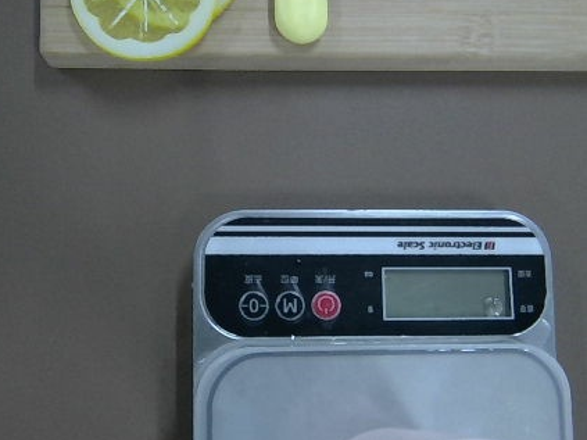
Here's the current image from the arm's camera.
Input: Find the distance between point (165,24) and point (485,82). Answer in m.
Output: Around 0.145 metres, point to point.
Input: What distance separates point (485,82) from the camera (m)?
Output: Approximately 0.301 metres.
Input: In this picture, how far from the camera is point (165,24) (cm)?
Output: Looks like 26.3 centimetres.
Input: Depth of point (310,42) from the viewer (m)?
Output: 0.277 metres or so.
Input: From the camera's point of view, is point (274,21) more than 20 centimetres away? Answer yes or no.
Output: yes
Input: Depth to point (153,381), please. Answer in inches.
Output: I'd estimate 10.4 inches.
